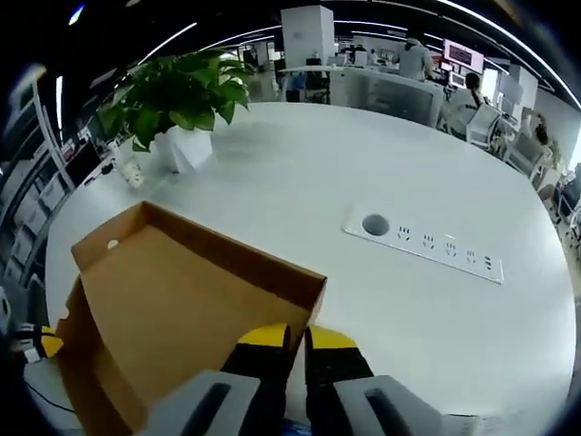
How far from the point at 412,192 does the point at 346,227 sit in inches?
6.36

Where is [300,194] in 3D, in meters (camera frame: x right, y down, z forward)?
(0.016, -0.039, 0.340)

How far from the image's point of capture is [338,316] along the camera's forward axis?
19.6 cm

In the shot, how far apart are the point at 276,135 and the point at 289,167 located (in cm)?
18.0

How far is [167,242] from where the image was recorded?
0.758ft

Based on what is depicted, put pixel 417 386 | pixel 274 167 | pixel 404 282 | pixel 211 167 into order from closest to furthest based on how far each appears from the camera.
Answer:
pixel 417 386, pixel 404 282, pixel 274 167, pixel 211 167

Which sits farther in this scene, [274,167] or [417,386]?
[274,167]

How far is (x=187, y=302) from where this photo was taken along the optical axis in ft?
0.549

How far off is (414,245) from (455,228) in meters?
0.103

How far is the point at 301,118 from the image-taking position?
2.035ft

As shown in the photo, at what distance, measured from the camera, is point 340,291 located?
216 millimetres

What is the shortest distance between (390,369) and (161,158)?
777 mm

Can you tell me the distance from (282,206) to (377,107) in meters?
0.719

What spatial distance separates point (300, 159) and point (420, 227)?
0.277 metres

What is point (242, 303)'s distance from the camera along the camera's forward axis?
168 millimetres

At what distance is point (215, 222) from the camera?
31.5 cm

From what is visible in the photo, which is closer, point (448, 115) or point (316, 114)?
point (316, 114)

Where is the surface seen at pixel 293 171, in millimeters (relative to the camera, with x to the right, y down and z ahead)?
(5, -91, 389)

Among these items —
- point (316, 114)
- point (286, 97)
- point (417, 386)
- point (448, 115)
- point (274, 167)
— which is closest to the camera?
point (417, 386)

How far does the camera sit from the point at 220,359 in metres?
0.122

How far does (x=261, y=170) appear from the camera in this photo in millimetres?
405

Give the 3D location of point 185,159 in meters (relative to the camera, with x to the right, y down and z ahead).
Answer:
(-0.256, -0.147, 0.432)

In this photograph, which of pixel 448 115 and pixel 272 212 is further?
pixel 448 115
